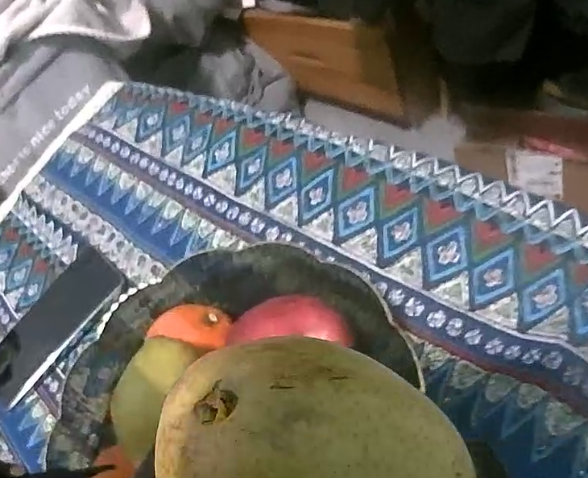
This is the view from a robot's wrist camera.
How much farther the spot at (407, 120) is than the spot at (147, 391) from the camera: 630mm.
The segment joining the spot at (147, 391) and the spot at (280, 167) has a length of 220mm.
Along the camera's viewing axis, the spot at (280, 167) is 392mm out.
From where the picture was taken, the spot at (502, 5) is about 416mm away.
